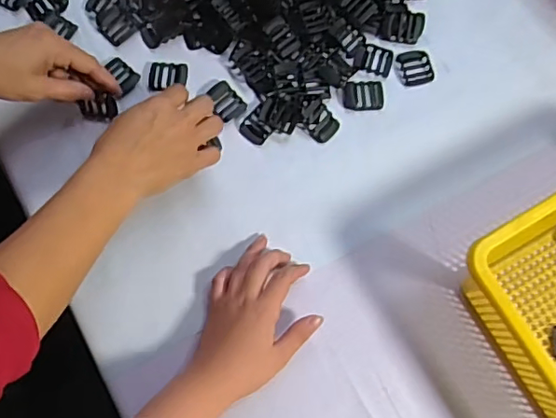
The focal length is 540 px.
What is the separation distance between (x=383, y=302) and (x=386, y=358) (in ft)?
0.160

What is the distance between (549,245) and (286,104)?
0.271 meters

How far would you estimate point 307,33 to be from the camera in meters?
0.544

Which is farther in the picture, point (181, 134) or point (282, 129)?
point (282, 129)

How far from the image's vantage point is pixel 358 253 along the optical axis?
19.76 inches

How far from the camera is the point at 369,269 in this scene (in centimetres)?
49.9

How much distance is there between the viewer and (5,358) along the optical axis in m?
0.294

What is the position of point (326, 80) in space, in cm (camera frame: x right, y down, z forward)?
(4.6, -12.4, 53.6)

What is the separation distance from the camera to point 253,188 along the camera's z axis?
514mm

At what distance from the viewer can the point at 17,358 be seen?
12.04 inches

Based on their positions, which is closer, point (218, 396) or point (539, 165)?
point (218, 396)

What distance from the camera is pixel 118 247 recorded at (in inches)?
19.09

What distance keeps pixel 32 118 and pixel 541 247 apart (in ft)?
1.616

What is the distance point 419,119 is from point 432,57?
65 millimetres

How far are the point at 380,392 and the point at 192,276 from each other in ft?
0.628

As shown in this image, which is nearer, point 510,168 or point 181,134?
point 181,134

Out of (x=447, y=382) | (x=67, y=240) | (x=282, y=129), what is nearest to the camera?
(x=67, y=240)

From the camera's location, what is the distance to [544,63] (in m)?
0.552

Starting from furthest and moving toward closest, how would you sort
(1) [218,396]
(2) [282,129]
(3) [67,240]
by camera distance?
(2) [282,129] > (1) [218,396] > (3) [67,240]

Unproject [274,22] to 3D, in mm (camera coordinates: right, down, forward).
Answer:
(-4, -181, 535)

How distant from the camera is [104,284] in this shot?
0.476 meters

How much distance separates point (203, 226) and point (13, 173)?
18.6 centimetres

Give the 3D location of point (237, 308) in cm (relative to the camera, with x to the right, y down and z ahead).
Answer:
(-3.4, 8.2, 44.6)
